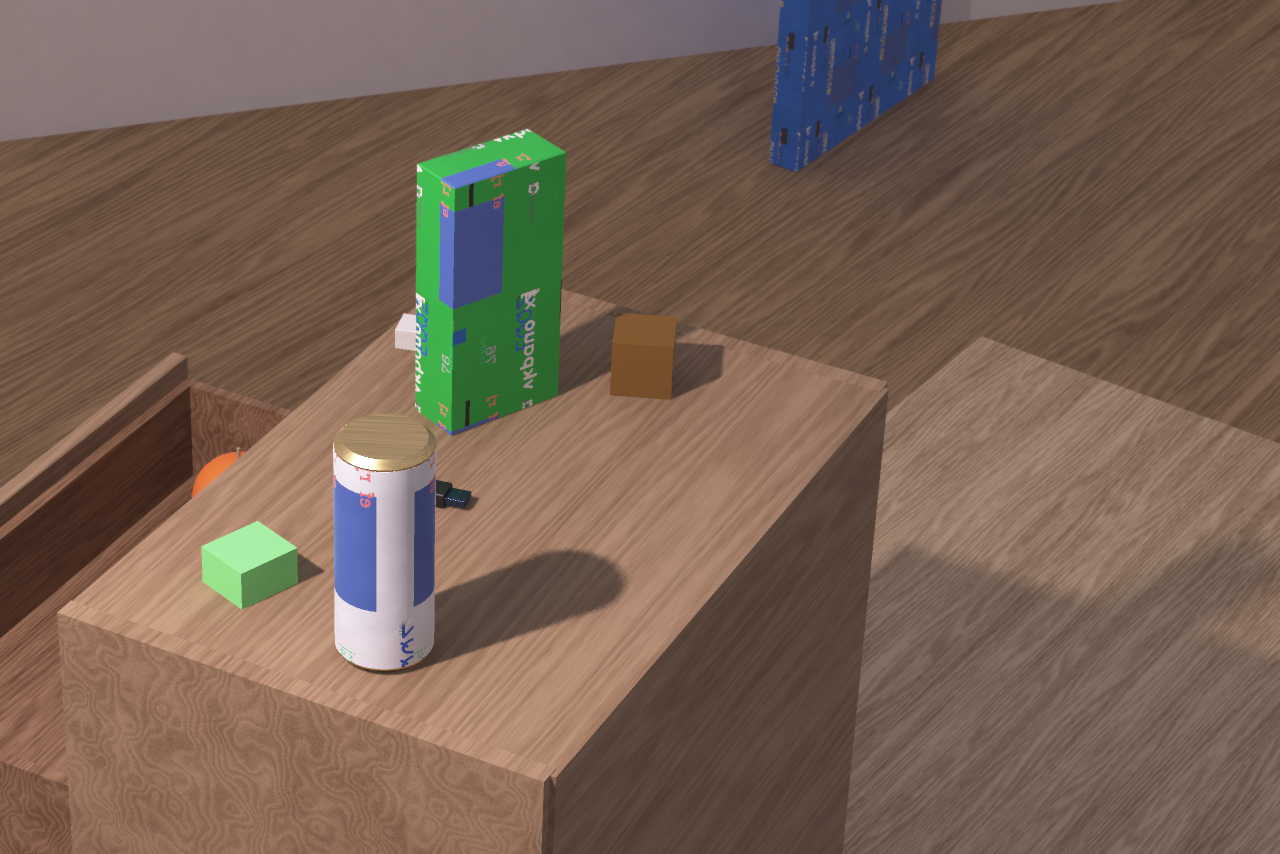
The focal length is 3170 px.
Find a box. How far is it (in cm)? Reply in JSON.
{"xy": [488, 280], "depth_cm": 184.9}
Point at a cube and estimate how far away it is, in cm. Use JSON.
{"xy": [643, 356], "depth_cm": 191.9}
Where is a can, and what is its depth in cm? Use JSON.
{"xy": [384, 541], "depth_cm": 163.6}
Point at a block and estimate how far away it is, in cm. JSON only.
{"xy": [249, 565], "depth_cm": 172.3}
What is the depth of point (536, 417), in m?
1.91
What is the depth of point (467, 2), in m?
5.13
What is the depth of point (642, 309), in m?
4.60
